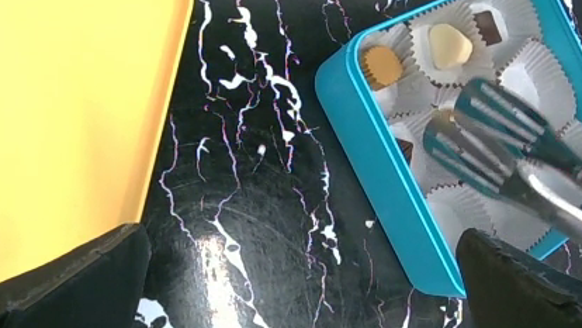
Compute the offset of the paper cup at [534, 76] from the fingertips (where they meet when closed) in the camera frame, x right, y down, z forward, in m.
(0.174, -0.091, 0.269)
